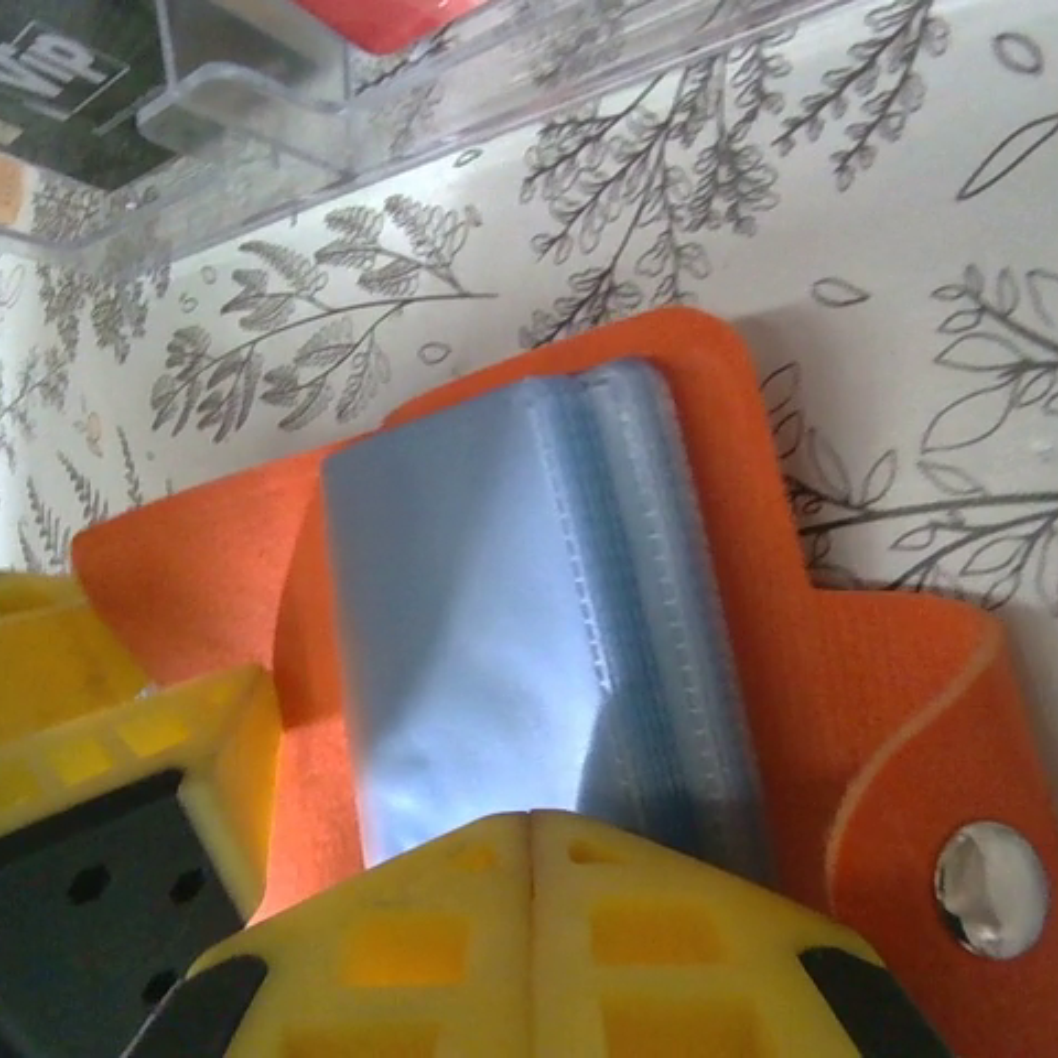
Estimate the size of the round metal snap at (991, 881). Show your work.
Physical size ≈ 1.1 cm
Edge pixels: (991, 823), (991, 957)
Size in pixels = 957 - 823 = 134 px
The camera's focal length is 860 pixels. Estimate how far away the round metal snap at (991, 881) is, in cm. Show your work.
Depth = focal length · physical size / size in pixels = 860 · 1.1 / 134 = 7.1 cm
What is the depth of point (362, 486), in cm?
11.0
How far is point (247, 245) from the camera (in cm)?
16.1
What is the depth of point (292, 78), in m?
0.136
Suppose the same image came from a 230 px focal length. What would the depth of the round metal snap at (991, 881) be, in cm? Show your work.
Depth = focal length · physical size / size in pixels = 230 · 1.1 / 134 = 1.9 cm
